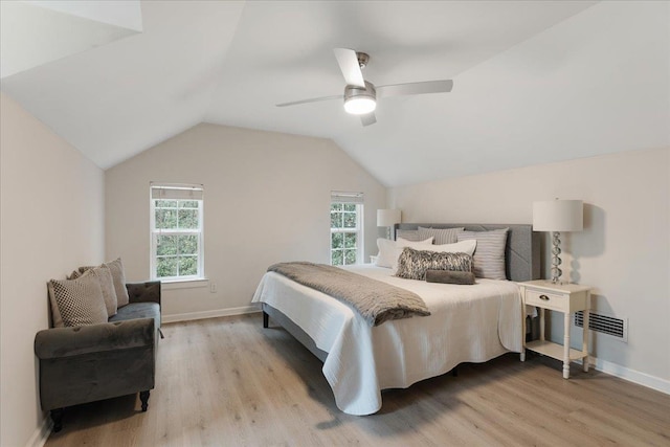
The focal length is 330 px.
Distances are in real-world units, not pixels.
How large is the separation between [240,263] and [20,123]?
308cm

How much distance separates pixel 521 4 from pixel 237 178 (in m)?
3.66

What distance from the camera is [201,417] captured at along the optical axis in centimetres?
221

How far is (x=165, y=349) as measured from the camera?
11.0 feet

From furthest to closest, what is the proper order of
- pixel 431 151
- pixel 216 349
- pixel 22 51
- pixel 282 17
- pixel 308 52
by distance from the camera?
pixel 431 151 → pixel 216 349 → pixel 308 52 → pixel 282 17 → pixel 22 51

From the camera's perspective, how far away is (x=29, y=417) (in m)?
1.81

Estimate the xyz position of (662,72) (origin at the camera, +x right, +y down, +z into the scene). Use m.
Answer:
(2.09, -0.96, 2.12)

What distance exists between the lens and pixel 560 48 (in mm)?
2287

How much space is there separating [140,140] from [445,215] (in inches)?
149

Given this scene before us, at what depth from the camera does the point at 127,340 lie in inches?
83.4

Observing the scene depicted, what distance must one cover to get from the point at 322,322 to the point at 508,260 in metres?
2.12

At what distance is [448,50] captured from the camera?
250 centimetres

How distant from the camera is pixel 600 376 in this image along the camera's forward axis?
9.05ft

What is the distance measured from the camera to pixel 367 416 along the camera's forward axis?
2.20 metres

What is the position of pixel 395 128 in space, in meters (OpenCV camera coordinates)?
(0.75, -1.18, 4.14)

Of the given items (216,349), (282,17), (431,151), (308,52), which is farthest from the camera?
(431,151)

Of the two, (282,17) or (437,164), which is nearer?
(282,17)

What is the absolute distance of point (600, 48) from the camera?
2174 millimetres

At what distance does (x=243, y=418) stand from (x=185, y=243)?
2.78 metres

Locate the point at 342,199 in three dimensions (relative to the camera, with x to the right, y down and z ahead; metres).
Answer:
(0.13, -0.39, 5.36)

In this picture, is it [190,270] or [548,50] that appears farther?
[190,270]

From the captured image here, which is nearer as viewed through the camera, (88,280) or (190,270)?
(88,280)

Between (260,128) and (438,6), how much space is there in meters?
3.14
